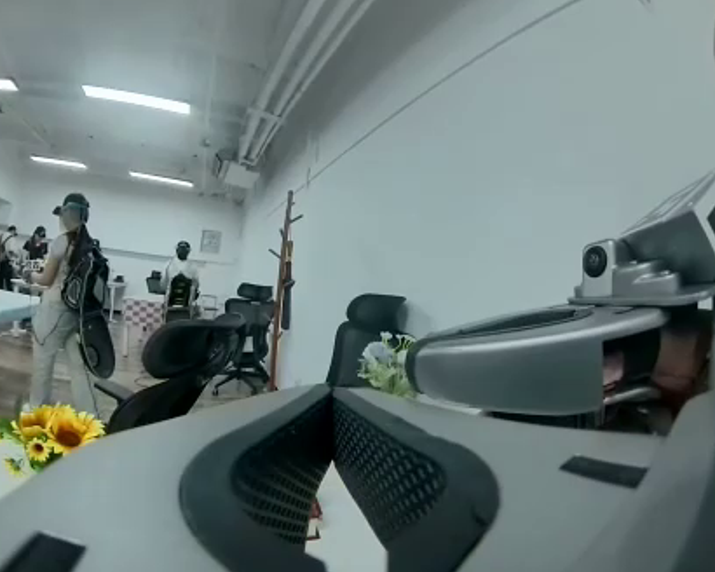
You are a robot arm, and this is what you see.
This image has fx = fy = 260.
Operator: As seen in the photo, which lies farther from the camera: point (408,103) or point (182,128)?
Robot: point (182,128)
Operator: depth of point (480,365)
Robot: 9.5 cm
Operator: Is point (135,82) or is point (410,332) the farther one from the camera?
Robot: point (135,82)
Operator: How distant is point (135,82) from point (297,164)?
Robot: 259.0 cm
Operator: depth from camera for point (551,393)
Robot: 8.4 cm
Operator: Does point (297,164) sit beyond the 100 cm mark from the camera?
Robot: yes
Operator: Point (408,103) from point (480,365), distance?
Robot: 146.1 cm
